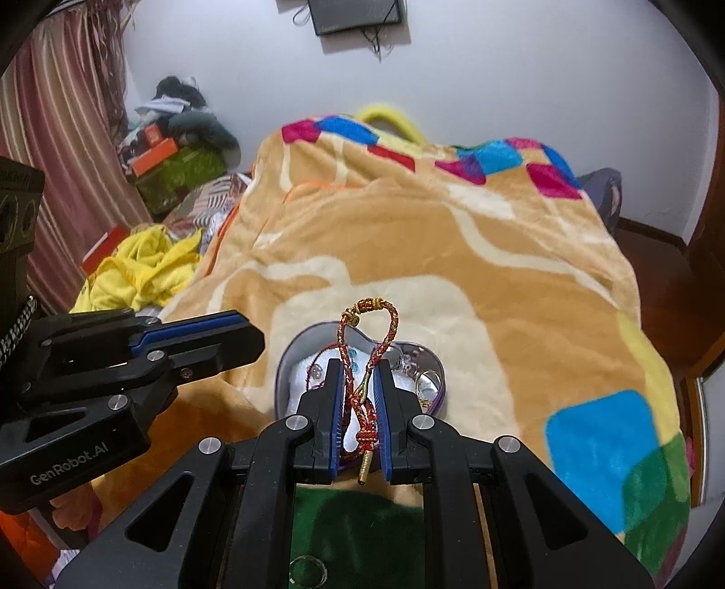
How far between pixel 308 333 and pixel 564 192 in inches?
21.98

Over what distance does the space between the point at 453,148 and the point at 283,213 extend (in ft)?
1.577

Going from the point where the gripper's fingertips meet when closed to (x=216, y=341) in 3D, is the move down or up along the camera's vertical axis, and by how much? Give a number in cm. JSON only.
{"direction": "up", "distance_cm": 2.0}

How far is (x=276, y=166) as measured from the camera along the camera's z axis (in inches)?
20.75

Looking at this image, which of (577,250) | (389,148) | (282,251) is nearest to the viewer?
(282,251)

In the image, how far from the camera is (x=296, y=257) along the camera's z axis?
274mm

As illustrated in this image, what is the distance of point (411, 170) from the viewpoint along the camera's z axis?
506mm

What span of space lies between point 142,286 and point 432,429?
564 millimetres

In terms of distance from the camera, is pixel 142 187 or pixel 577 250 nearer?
pixel 577 250

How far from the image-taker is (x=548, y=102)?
77.8 cm

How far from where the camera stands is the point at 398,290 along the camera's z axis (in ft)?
0.739

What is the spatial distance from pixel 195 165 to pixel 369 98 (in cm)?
103.9

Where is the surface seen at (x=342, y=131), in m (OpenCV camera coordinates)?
(-0.024, -0.374, 0.539)

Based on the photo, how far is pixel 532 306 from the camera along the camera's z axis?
0.190 m

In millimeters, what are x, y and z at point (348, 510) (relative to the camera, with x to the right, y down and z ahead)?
(-3, 114, 120)

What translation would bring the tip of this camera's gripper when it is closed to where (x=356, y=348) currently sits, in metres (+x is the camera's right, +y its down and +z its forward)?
(0.001, -0.006, 0.045)

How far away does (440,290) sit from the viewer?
21.6 cm

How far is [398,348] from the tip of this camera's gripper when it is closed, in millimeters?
46

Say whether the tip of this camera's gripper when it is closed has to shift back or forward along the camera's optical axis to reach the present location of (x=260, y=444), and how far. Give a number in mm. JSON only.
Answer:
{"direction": "back", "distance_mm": 62}

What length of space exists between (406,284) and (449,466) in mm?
176

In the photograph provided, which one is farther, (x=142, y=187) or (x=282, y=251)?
(x=142, y=187)

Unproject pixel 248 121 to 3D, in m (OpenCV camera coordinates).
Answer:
(-0.612, -1.038, 1.302)

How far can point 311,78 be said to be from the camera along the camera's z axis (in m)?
1.049

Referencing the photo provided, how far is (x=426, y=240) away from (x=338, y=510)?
0.726 feet

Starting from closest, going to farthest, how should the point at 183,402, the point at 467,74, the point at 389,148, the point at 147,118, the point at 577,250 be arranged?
the point at 183,402 < the point at 577,250 < the point at 389,148 < the point at 467,74 < the point at 147,118

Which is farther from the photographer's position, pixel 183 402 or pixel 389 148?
pixel 389 148

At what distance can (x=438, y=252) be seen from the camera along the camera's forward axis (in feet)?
0.772
